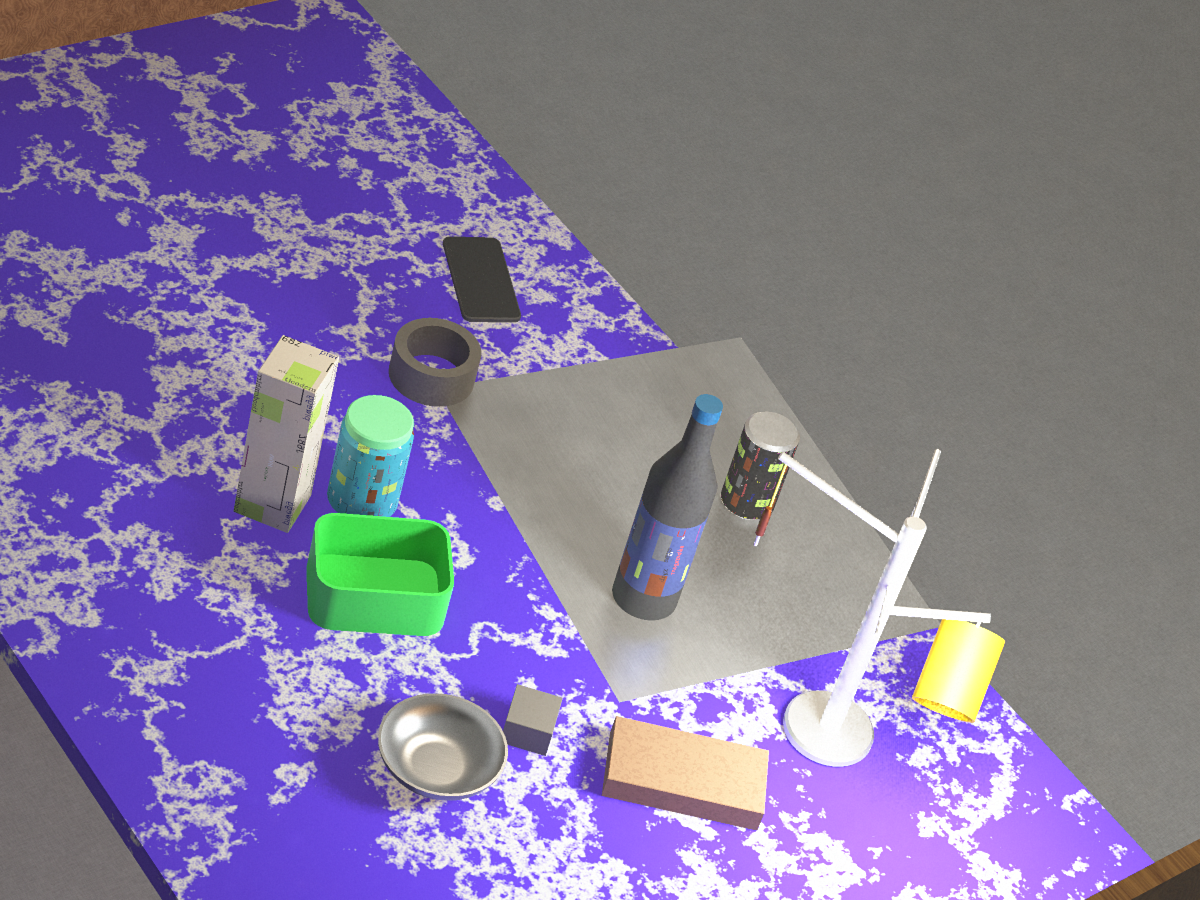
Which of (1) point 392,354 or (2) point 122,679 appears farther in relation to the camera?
(1) point 392,354

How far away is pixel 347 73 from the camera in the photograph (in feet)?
11.795

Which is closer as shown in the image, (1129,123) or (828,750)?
(828,750)

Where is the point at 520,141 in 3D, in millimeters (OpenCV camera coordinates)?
(-149, -579, 4990)

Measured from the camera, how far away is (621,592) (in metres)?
2.977

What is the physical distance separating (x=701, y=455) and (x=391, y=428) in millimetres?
349

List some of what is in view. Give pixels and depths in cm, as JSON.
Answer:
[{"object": "can", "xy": [759, 464], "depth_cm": 307.1}, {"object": "bowl", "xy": [442, 746], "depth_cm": 278.2}]

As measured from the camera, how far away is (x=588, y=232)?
15.873 feet

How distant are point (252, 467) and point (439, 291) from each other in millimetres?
490

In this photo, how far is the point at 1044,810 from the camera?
9.540ft

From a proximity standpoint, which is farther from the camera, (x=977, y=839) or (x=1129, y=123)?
(x=1129, y=123)

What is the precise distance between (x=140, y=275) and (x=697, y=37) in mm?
2366

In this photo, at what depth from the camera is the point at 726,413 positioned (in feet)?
10.710

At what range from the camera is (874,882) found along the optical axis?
278.3 cm

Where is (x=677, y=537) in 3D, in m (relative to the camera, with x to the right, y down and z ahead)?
(0.084, 0.095, 2.892)

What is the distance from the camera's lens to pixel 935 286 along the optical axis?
4948 millimetres

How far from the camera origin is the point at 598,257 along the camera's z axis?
479.3 centimetres

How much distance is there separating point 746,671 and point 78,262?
954 millimetres
